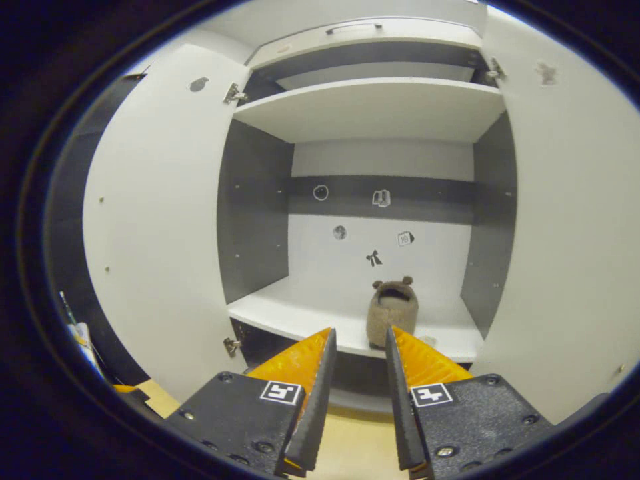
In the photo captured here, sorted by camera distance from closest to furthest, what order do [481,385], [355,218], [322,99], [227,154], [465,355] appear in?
[481,385], [465,355], [322,99], [227,154], [355,218]

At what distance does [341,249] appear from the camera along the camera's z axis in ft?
1.82

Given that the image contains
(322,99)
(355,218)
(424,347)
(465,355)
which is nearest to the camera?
(424,347)

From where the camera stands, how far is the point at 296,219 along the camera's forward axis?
0.60 m

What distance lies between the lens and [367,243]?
1.715ft

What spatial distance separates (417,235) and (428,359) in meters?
0.42

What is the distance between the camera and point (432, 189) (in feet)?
1.42

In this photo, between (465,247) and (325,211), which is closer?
(465,247)

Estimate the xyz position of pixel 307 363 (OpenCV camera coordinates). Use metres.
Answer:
(-0.011, 0.076, 0.099)

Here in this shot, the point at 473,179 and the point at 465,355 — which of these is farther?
the point at 473,179

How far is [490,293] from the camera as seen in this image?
25.2cm

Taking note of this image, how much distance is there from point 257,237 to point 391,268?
33.8 centimetres

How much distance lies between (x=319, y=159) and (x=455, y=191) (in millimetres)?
365

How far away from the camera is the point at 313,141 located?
0.54 metres

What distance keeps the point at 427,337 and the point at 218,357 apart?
0.41 metres

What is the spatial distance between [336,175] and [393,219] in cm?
19.6

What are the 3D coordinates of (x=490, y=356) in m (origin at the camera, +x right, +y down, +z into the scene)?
(0.203, 0.169, 0.163)

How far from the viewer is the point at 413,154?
1.440ft

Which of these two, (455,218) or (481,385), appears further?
(455,218)

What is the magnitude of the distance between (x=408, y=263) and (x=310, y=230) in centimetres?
27.8

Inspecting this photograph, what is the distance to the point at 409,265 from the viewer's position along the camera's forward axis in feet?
1.58

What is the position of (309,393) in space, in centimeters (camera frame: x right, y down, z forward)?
(-1.0, 7.6, 7.1)

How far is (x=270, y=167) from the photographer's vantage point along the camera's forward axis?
0.50 metres
